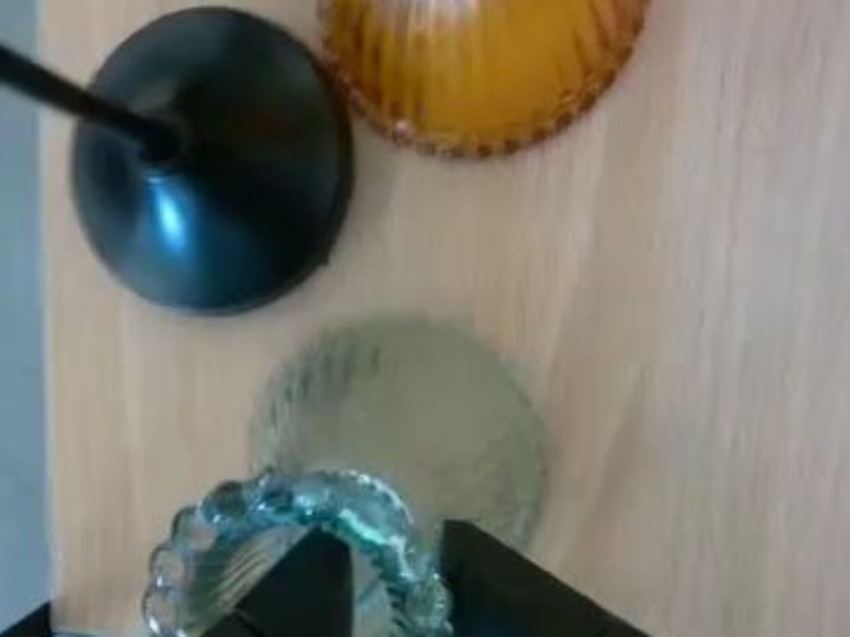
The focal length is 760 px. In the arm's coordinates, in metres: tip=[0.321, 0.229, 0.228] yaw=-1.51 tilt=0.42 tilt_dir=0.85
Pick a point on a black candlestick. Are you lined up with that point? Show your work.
Black candlestick: at (214, 137)
Spot straight below the gripper: (466, 485)
Gap right in the picture ≈ -0.046 m
Gap up in the picture ≈ 0.073 m
Picture right, in the arm's axes = (cos(yaw), sin(yaw)) = (cos(-1.51), sin(-1.51)) = (0.061, -0.998)
Picture up, in the arm's axes = (-sin(yaw), cos(yaw)) = (0.998, 0.061)
Move = gap right * picture right + gap up * picture up = -0.046 * (0.061, -0.998) + 0.073 * (0.998, 0.061) = (0.070, 0.050) m
New position = tip + move = (0.321, 0.229) + (0.070, 0.050) = (0.391, 0.279) m
Length of the move = sqrt(0.070^2 + 0.050^2) = 0.086 m
Lined up (within 0.02 m)? 0.086 >= 0.02, so no
